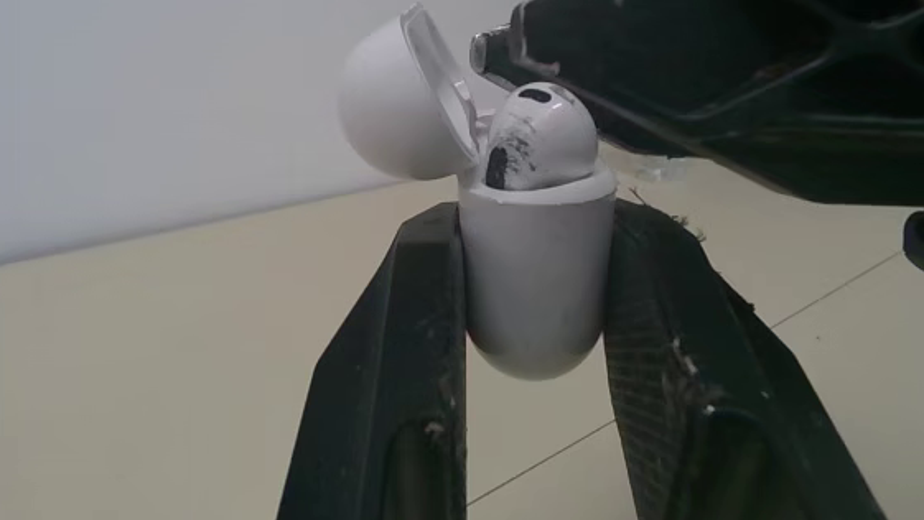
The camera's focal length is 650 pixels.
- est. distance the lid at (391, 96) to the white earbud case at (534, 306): 0.03 metres.
